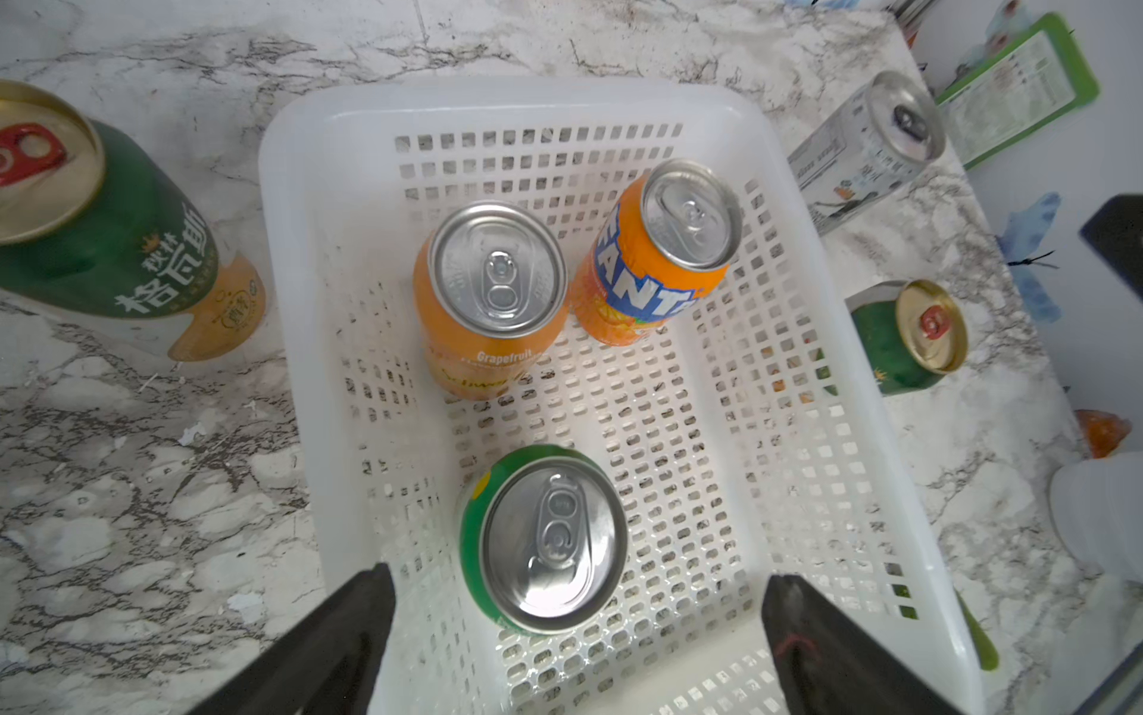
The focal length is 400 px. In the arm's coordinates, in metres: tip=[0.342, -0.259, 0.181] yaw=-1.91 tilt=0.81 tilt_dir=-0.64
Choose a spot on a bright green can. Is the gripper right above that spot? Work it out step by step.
Bright green can: pixel (542, 522)
Going straight down, the gripper lands at: (537, 561)
Gap right in the picture ≈ 0.001 m
Gap up in the picture ≈ 0.011 m
Picture right, in the arm's axes = (cos(yaw), sin(yaw)) = (cos(-1.91), sin(-1.91)) = (-0.333, -0.943)
Picture up, in the arm's axes = (-sin(yaw), cos(yaw)) = (0.943, -0.333)
Move = gap right × picture right + gap up × picture up = 0.001 × (-0.333, -0.943) + 0.011 × (0.943, -0.333) = (0.010, -0.005) m
Target = tip + move = (0.342, -0.259) + (0.010, -0.005) = (0.352, -0.264) m
Length of the move = √(0.010² + (-0.005)²) = 0.011 m
Lined up (within 0.02 m)? 0.011 < 0.02, so yes
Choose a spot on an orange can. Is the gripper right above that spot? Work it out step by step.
Orange can: pixel (490, 274)
Going straight down, the gripper lands at: (537, 561)
Gap right in the picture ≈ -0.021 m
Gap up in the picture ≈ 0.096 m
Picture right, in the arm's axes = (cos(yaw), sin(yaw)) = (cos(-1.91), sin(-1.91)) = (-0.333, -0.943)
Picture up, in the arm's axes = (-sin(yaw), cos(yaw)) = (0.943, -0.333)
Move = gap right × picture right + gap up × picture up = -0.021 × (-0.333, -0.943) + 0.096 × (0.943, -0.333) = (0.098, -0.012) m
Target = tip + move = (0.342, -0.259) + (0.098, -0.012) = (0.440, -0.271) m
Length of the move = √(0.098² + (-0.012)²) = 0.099 m
Lined up (within 0.02 m)? 0.099 ≥ 0.02, so no
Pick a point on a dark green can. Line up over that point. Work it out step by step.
Dark green can: pixel (906, 316)
Going straight down, the gripper lands at: (537, 561)
Gap right in the picture ≈ 0.213 m
Gap up in the picture ≈ 0.110 m
Picture right, in the arm's axes = (cos(yaw), sin(yaw)) = (cos(-1.91), sin(-1.91)) = (-0.333, -0.943)
Picture up, in the arm's axes = (-sin(yaw), cos(yaw)) = (0.943, -0.333)
Move = gap right × picture right + gap up × picture up = 0.213 × (-0.333, -0.943) + 0.110 × (0.943, -0.333) = (0.033, -0.237) m
Target = tip + move = (0.342, -0.259) + (0.033, -0.237) = (0.375, -0.496) m
Length of the move = √(0.033² + (-0.237)²) = 0.239 m
Lined up to begin with (within 0.02 m)? 0.239 ≥ 0.02, so no
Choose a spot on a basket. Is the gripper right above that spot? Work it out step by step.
Basket: pixel (732, 423)
Going straight down, the gripper lands at: (537, 561)
Gap right in the picture ≈ 0.154 m
Gap up in the picture ≈ 0.064 m
Picture right, in the arm's axes = (cos(yaw), sin(yaw)) = (cos(-1.91), sin(-1.91)) = (-0.333, -0.943)
Picture up, in the arm's axes = (-sin(yaw), cos(yaw)) = (0.943, -0.333)
Move = gap right × picture right + gap up × picture up = 0.154 × (-0.333, -0.943) + 0.064 × (0.943, -0.333) = (0.009, -0.167) m
Target = tip + move = (0.342, -0.259) + (0.009, -0.167) = (0.351, -0.426) m
Length of the move = √(0.009² + (-0.167)²) = 0.167 m
Lined up (within 0.02 m)? 0.167 ≥ 0.02, so no
